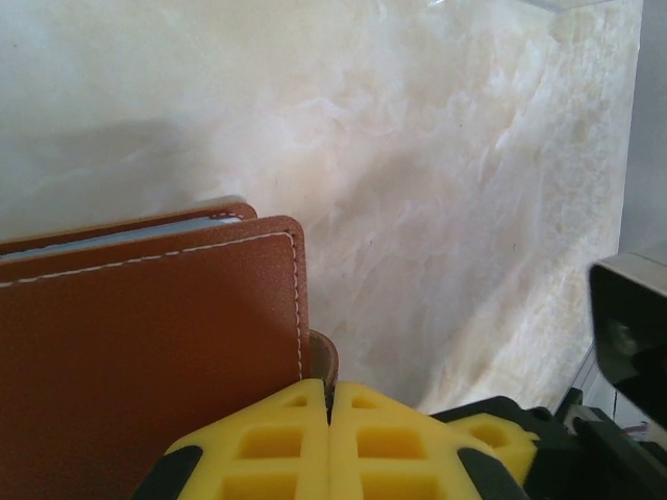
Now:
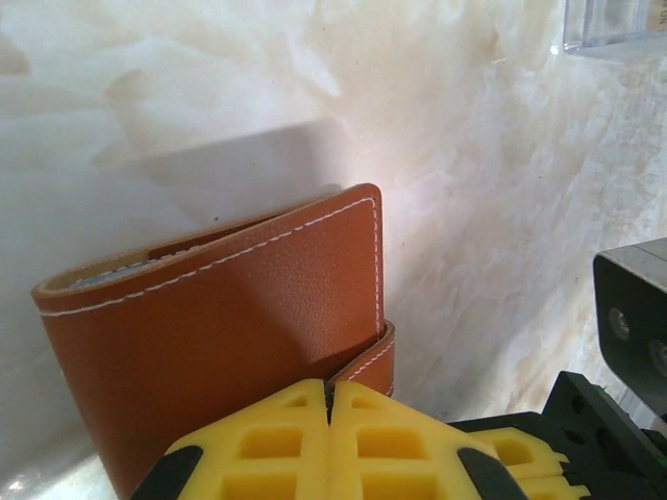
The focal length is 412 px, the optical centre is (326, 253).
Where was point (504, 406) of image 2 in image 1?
[436, 382]
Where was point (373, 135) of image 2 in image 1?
[217, 40]
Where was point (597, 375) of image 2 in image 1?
[548, 349]
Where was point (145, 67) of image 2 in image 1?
out of view
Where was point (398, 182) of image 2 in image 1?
[262, 105]
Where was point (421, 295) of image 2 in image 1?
[309, 247]
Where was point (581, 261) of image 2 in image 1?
[518, 227]
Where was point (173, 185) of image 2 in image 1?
out of view
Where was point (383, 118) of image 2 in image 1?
[229, 19]
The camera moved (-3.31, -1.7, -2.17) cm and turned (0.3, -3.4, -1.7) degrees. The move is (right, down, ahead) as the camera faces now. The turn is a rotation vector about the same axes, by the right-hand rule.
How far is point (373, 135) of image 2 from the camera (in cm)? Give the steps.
In image 1: (217, 40)
Lens distortion: small
Corrected for the turn = (217, 40) rotated by (-0.3, 3.4, 1.7) degrees = (249, 43)
Shift in x = 249 - 373 = -124 px
Pixels from centre = 249 - 326 = -77 px
Depth = (focal length · move right - pixels from centre · move ahead) / shift = (412 · (-3.31) - (-77) · (-2.17)) / (-124) = (-1363.72 - 167.09) / (-124) = -1530.81 / (-124) = 12.3 cm
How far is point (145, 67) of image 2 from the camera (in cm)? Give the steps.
In image 1: out of view, so can't triangulate
Depth by eye ≈ 7.9 cm
